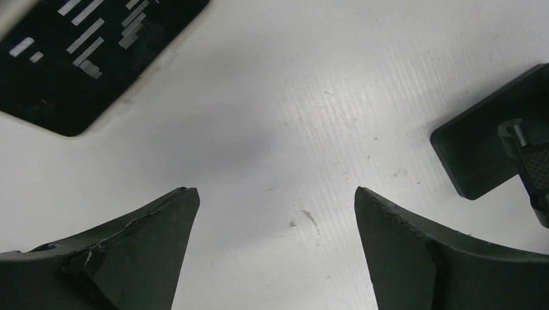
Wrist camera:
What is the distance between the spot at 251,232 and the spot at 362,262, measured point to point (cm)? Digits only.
10.2
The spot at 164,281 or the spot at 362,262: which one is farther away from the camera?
spot at 362,262
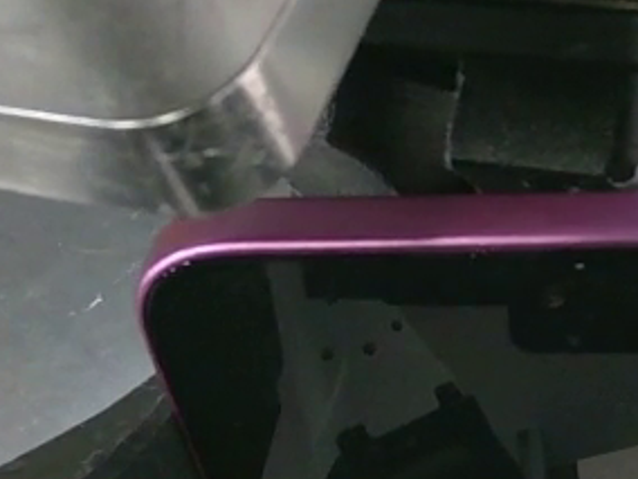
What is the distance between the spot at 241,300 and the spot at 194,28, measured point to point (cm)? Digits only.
5.6
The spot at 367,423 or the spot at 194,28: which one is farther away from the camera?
spot at 367,423
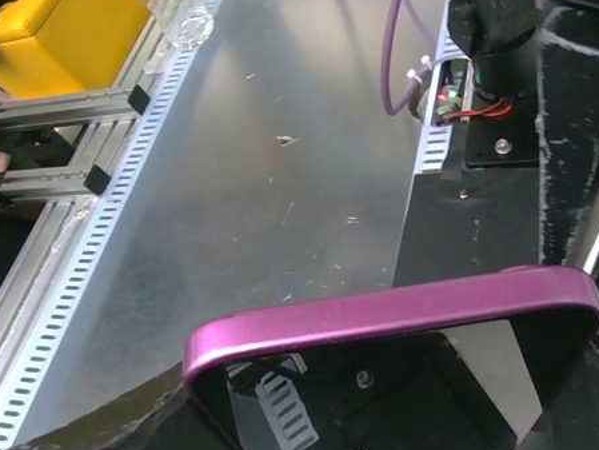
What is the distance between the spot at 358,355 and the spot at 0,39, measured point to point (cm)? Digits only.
228.9
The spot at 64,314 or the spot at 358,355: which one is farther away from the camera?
spot at 64,314
